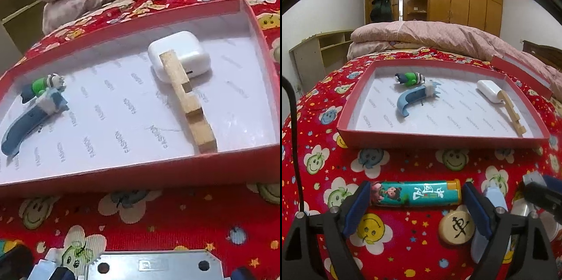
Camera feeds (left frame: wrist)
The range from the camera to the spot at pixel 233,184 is 5.4 in.
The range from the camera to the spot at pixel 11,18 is 50.0 in.
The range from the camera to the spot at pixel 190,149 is 6.4 in.
